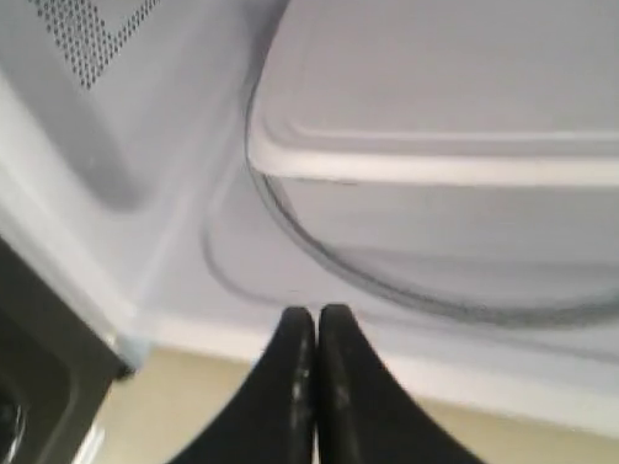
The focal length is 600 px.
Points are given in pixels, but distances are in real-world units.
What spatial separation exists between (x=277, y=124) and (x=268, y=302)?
7.9 centimetres

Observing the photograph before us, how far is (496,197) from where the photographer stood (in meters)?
0.216

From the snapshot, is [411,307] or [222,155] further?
[222,155]

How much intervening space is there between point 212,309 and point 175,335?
23 mm

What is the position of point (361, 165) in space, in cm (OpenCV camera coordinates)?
(1.7, -2.2, 19.8)

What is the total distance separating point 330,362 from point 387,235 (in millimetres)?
153

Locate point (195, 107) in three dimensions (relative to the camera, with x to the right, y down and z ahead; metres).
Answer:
(-0.060, -0.065, 0.312)

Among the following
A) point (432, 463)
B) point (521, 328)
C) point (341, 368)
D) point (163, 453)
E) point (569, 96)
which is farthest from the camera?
point (163, 453)

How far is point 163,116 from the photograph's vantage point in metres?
0.296

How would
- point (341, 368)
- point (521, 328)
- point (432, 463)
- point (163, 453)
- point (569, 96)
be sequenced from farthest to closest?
point (163, 453), point (521, 328), point (569, 96), point (341, 368), point (432, 463)

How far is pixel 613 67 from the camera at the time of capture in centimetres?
19.8

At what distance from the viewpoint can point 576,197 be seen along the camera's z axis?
0.207m

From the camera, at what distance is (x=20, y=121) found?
0.644 ft

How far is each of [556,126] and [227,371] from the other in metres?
0.186

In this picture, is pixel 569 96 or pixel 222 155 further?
pixel 222 155

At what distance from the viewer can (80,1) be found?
25.0 centimetres

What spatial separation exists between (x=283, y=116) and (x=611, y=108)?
10.8cm

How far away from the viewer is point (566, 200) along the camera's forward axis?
208 millimetres

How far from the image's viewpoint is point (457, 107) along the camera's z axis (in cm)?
20.2

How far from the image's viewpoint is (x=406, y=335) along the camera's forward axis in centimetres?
24.1

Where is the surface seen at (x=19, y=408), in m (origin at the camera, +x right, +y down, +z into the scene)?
(-0.105, 0.063, 0.229)

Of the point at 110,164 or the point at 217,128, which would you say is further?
the point at 217,128

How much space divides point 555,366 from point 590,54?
110 mm
